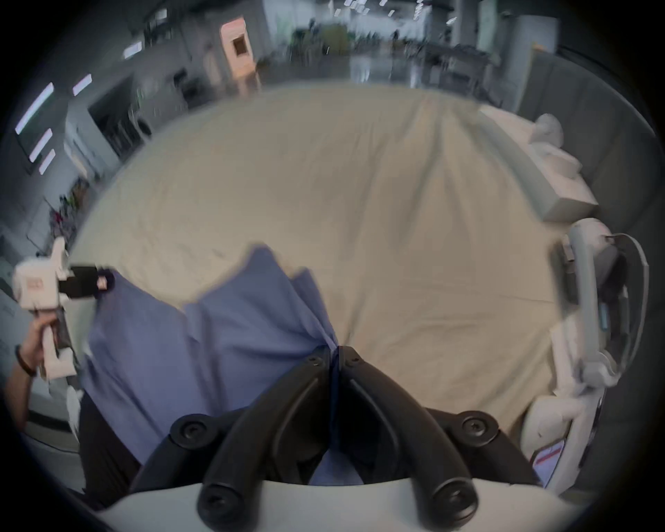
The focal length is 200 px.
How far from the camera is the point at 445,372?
0.14 meters

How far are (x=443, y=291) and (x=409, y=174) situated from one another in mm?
163

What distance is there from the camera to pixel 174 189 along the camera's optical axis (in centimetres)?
30.1

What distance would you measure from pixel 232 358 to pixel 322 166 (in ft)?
0.85

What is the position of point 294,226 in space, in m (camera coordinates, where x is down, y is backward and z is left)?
(-0.045, -0.216, 0.043)

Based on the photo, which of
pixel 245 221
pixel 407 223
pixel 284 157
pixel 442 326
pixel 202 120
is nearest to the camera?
pixel 442 326

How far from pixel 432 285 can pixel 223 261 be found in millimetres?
226

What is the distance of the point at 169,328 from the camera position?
0.17 metres

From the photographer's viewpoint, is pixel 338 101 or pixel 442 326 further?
pixel 338 101

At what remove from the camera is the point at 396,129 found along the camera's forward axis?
0.29 m

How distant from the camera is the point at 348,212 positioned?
216mm

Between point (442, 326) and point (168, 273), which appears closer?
point (442, 326)

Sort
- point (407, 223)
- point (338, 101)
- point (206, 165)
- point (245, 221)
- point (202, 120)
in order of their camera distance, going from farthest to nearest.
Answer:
point (202, 120) > point (338, 101) > point (206, 165) > point (245, 221) > point (407, 223)

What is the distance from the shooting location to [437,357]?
0.471 ft

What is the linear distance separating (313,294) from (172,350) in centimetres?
17.3

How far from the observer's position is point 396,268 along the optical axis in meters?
0.18

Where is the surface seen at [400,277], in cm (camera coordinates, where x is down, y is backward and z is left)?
(1.0, -17.8, -6.4)

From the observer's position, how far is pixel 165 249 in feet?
0.76

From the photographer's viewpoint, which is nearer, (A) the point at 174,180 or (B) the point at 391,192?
(B) the point at 391,192

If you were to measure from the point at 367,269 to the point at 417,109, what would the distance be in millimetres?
436

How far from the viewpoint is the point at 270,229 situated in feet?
0.72

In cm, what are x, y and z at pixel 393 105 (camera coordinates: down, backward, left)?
(-38.3, -35.4, -14.5)

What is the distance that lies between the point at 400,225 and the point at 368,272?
2.60 inches
